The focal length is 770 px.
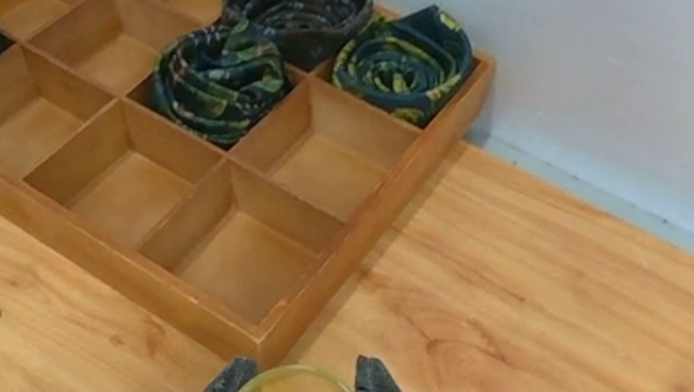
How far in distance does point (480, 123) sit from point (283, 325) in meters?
0.243

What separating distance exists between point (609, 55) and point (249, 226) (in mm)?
241

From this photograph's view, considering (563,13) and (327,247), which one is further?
(563,13)

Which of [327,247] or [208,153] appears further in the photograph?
[208,153]

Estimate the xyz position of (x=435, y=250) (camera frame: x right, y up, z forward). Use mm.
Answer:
(55, -35, 475)

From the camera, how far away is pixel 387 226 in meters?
0.477

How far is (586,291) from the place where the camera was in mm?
463

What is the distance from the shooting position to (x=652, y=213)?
523 mm

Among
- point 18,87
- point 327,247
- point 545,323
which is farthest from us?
point 18,87

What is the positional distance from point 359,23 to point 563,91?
5.48 inches

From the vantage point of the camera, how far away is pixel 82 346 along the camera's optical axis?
417mm

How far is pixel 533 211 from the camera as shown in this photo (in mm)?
500

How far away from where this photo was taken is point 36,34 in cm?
50.7

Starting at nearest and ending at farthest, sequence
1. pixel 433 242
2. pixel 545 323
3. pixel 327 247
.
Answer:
pixel 327 247 < pixel 545 323 < pixel 433 242

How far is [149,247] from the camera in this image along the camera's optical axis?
0.416 metres

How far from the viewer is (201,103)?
1.527 ft

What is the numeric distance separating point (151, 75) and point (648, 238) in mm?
331

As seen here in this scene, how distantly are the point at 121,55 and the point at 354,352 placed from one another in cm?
28.5

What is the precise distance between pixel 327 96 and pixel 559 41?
148 mm

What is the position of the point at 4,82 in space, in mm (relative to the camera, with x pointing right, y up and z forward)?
(-222, 73, 501)

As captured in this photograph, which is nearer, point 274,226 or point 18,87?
point 274,226

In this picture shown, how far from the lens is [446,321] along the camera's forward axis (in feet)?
1.453

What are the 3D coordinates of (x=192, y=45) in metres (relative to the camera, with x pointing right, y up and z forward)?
(-0.094, 0.091, 0.477)
